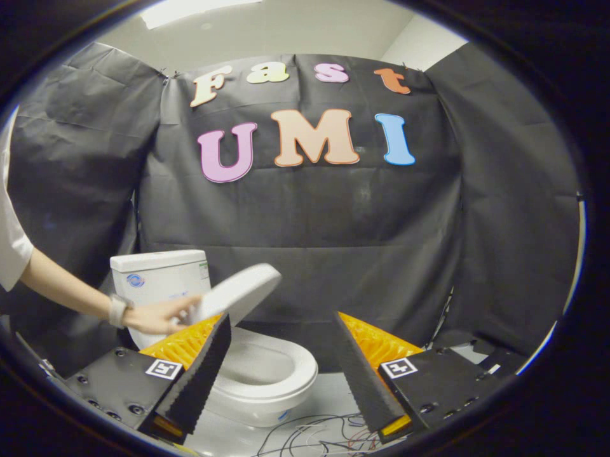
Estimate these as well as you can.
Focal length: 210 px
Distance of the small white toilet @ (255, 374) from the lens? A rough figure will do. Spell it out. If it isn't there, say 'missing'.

Four hundred twenty-nine millimetres

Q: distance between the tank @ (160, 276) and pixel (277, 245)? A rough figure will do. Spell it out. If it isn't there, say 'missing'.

Four hundred fifty-five millimetres

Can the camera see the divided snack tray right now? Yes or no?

No

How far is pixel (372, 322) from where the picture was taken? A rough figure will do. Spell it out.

Seven hundred sixty-five millimetres

